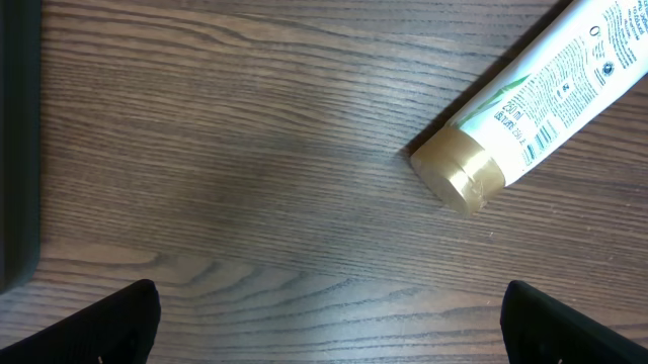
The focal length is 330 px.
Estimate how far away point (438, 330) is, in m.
0.24
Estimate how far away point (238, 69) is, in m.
0.21
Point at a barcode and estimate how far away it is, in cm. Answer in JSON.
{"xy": [545, 137], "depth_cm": 17.3}
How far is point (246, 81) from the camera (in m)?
0.21
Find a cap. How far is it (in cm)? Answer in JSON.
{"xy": [458, 170], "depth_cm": 17.0}
